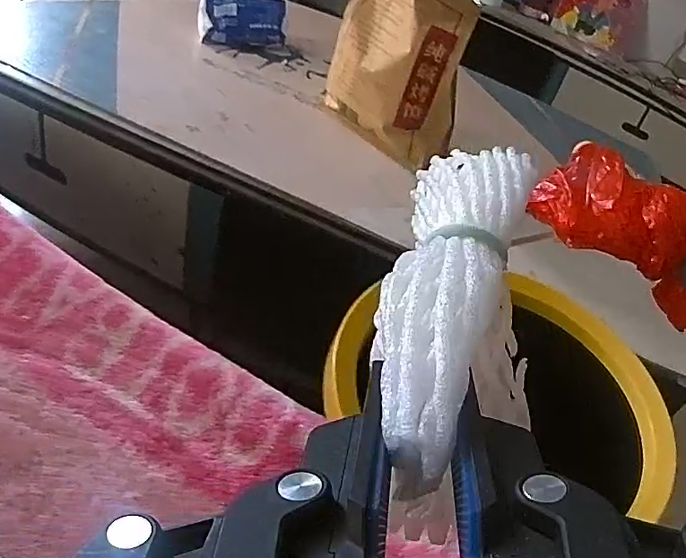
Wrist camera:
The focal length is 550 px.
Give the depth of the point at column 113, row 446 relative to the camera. 0.22 metres
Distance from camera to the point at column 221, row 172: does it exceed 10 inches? Yes
